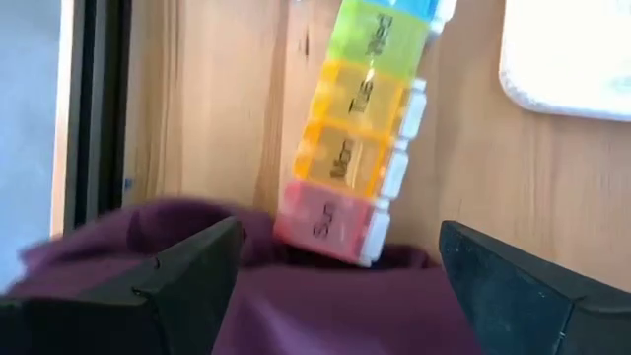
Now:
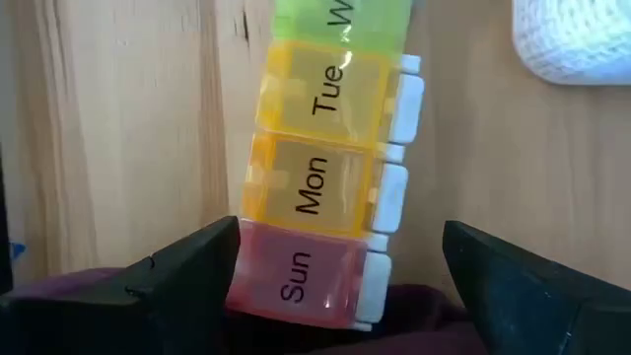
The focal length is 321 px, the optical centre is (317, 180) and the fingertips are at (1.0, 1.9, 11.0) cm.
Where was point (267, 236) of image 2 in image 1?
[308, 190]
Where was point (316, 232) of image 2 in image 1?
[342, 191]
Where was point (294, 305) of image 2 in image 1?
[320, 240]
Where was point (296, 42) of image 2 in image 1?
[342, 61]
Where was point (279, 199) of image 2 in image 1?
[319, 166]
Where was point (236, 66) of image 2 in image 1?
[296, 72]
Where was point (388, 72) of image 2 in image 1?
[403, 89]
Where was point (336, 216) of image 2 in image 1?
[356, 182]
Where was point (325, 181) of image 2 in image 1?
[351, 158]
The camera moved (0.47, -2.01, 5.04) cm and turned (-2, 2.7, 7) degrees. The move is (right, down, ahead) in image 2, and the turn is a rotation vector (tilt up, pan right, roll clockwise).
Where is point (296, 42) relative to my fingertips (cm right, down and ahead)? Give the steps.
Same point in image 1: (342, 61)
Lens distortion: small
With the camera's turn undone = (342, 61) rotated by (2, -2.7, -7) degrees = (312, 47)
Shift in x = 312 - 296 = 16 px
Pixels from centre = 312 - 317 = -5 px
Depth = (focal length * move right - pixels from centre * move ahead) / shift = (321 * 0.47 - (-5) * 5.04) / 16 = (150.87 - (-25.2)) / 16 = 176.07 / 16 = 11.0 cm
Right of the camera = (x - centre x) * depth / focal length = (296 - 317) * 11.0 / 321 = -0.7 cm
Down from the camera = (y - centre y) * depth / focal length = (42 - 180) * 11.0 / 321 = -4.7 cm
Offset = (right, down, depth) - fingertips = (-0.7, -4.7, 11.0) - (1.0, 1.9, 11.0) = (-1.7, -6.6, 0.0) cm
Is that point where the fingertips would close? no
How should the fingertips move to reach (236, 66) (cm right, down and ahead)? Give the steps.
Same point in image 1: (296, 72)
Lens distortion: small
With the camera's turn undone = (296, 72) rotated by (2, -2.7, -7) degrees = (266, 63)
Shift in x = 266 - 236 = 30 px
Pixels from centre = 266 - 317 = -51 px
Depth = (focal length * move right - pixels from centre * move ahead) / shift = (321 * 0.47 - (-51) * 5.04) / 30 = (150.87 - (-257.04)) / 30 = 407.91 / 30 = 13.6 cm
Right of the camera = (x - centre x) * depth / focal length = (236 - 317) * 13.6 / 321 = -3.4 cm
Down from the camera = (y - centre y) * depth / focal length = (66 - 180) * 13.6 / 321 = -4.8 cm
Offset = (right, down, depth) - fingertips = (-3.4, -4.8, 13.6) - (1.0, 1.9, 11.0) = (-4.4, -6.7, 2.6) cm
Is that point where the fingertips would close? no
